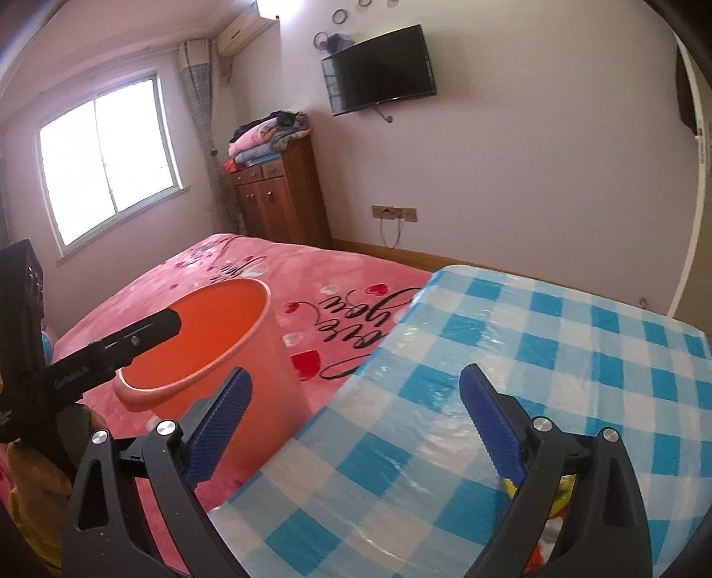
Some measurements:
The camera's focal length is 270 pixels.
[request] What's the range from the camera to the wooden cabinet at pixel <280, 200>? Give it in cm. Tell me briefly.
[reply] Estimated at 197.1 cm.
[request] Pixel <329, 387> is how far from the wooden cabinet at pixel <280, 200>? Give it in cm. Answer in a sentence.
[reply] That's roughly 183.5 cm.
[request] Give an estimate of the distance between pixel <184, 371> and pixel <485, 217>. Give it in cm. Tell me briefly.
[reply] Somewhere around 150.5 cm.
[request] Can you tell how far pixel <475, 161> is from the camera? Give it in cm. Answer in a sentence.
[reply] The camera is 121.8 cm from pixel <475, 161>.
